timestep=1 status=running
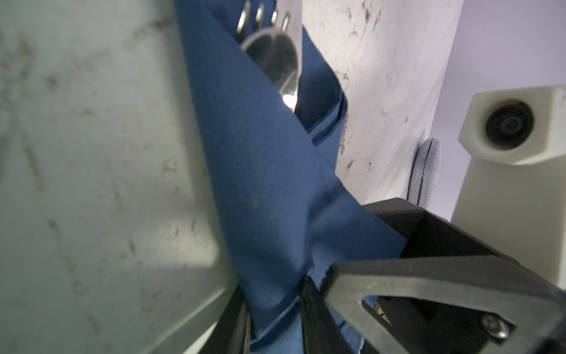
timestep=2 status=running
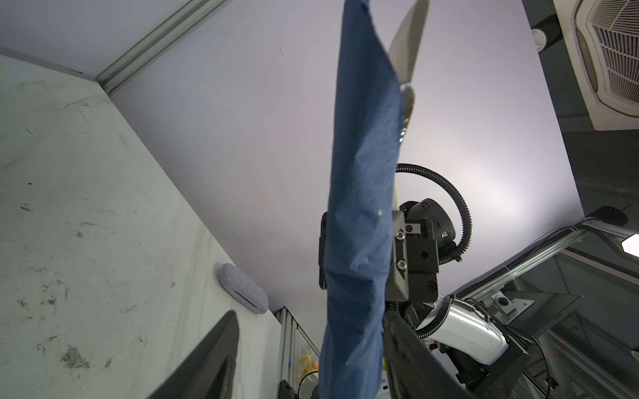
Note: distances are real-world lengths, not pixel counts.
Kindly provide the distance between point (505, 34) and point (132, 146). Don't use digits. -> nine hundred nine millimetres
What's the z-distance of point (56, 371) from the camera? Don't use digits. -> two hundred fifteen millimetres
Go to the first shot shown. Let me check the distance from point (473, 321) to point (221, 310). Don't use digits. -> one hundred five millimetres
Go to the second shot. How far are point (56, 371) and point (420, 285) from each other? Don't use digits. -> three hundred forty-seven millimetres
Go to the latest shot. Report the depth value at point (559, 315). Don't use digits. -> five hundred sixty-one millimetres
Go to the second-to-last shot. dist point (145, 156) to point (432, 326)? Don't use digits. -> one hundred thirty-six millimetres
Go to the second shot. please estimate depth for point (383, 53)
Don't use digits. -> sixty-seven millimetres
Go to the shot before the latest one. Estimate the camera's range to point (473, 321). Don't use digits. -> eighty-one millimetres
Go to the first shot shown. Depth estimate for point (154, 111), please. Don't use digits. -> fifty-two millimetres
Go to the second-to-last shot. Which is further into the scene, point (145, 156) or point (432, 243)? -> point (432, 243)
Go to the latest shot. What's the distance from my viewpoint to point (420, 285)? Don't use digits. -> one hundred eighty-two millimetres
